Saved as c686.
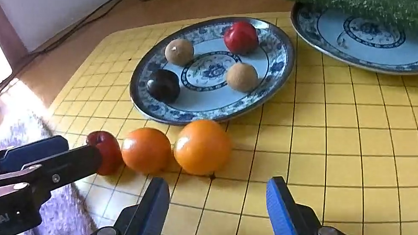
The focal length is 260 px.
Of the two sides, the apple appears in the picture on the left.
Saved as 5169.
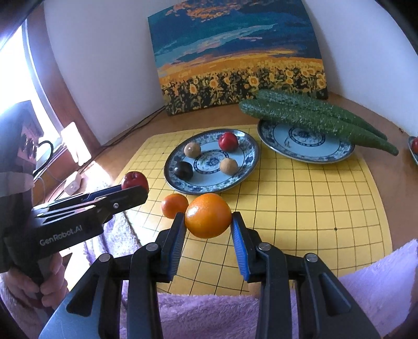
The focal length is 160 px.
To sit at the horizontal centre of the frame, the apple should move right.
